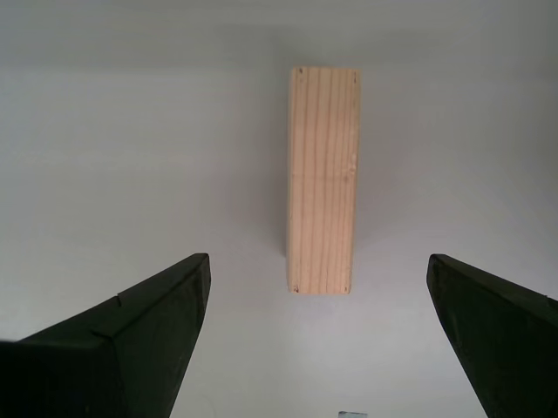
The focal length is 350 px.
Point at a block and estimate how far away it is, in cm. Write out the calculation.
Location: (324, 115)
Endpoints: (319, 294), (326, 68)
Size in the image = sqrt((326 - 319)^2 + (294 - 68)^2) = 226 px
Real size ≈ 12.3 cm
Distance = focal length * real size / size in the image = 350 * 12.3 / 226 = 19.0 cm
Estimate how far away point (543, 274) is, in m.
0.260
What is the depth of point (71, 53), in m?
0.231
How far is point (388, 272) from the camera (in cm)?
26.0
